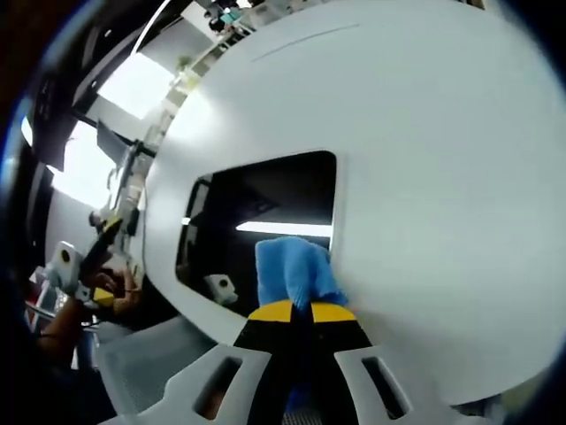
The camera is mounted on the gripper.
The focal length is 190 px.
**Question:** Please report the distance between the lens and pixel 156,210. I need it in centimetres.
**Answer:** 36.6 centimetres

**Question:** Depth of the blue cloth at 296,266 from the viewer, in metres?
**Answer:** 0.110 metres

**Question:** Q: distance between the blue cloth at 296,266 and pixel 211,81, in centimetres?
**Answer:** 72.4 centimetres

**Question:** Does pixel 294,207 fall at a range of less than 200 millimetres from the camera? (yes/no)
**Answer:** Yes

